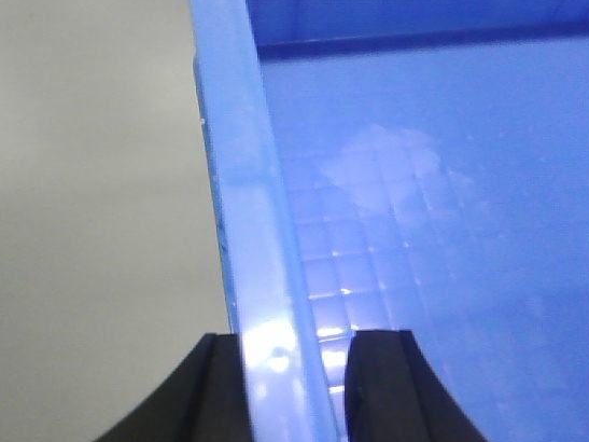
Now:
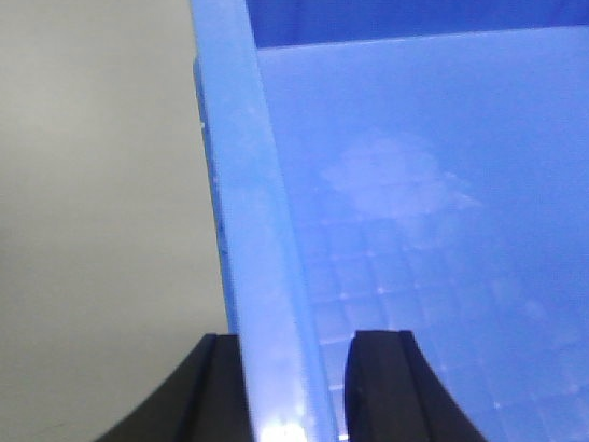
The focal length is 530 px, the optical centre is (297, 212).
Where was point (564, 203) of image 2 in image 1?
[566, 201]
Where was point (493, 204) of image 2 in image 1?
[495, 203]
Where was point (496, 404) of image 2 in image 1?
[498, 404]
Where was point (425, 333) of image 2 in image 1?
[425, 330]
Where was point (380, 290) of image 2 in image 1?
[380, 286]
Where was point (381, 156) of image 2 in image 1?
[382, 155]
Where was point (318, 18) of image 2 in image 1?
[319, 16]
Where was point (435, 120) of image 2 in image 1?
[437, 118]
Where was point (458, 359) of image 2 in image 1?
[459, 359]
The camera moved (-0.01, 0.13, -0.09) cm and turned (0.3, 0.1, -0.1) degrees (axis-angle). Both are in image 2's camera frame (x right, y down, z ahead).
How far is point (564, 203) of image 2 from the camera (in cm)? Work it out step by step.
In image 1: (566, 201)
Lens distortion: small
With the camera's turn undone = (566, 201) rotated by (-0.3, -0.1, 0.1) degrees = (565, 204)
Parallax in x = 565 − 564 = 1 px, too small to triangulate
Depth by eye ≈ 31.1 cm
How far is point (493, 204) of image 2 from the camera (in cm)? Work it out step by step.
In image 1: (495, 203)
Lens distortion: small
With the camera's turn undone = (495, 203) rotated by (-0.3, -0.1, 0.1) degrees = (494, 206)
Parallax in y = 206 − 204 = 2 px, too small to triangulate
Depth by eye ≈ 29.9 cm
